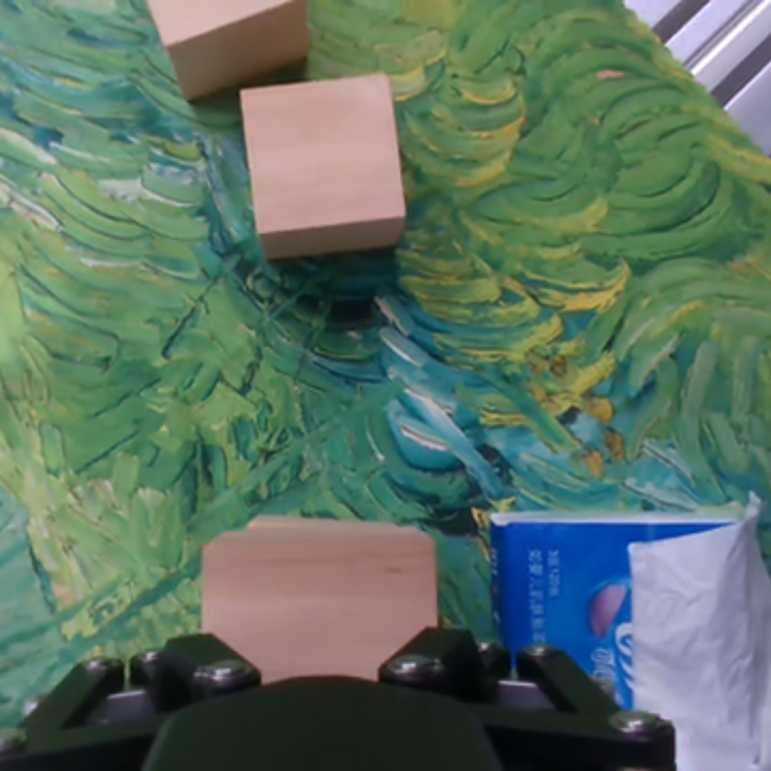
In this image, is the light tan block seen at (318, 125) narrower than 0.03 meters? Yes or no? No
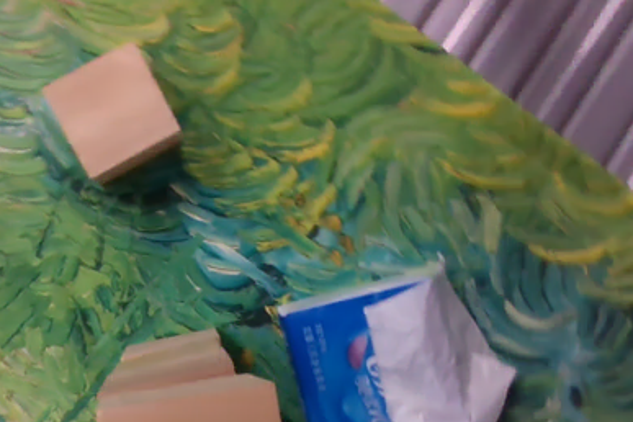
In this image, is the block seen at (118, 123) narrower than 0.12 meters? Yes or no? Yes
